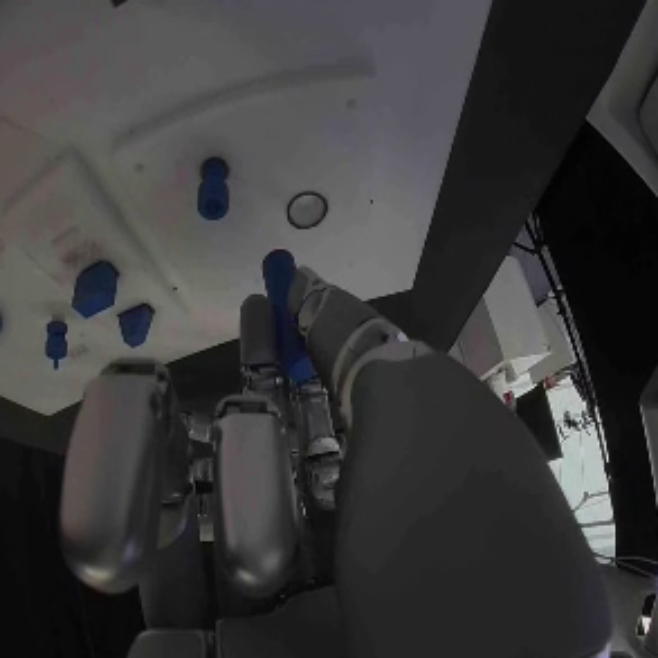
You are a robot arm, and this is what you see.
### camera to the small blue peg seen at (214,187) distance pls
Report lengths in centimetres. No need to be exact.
About 12 centimetres.

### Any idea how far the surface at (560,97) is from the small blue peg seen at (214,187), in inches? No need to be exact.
About 7 inches apart.

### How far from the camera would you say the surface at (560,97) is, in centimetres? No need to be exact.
Approximately 13 centimetres.

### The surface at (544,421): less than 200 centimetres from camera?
yes

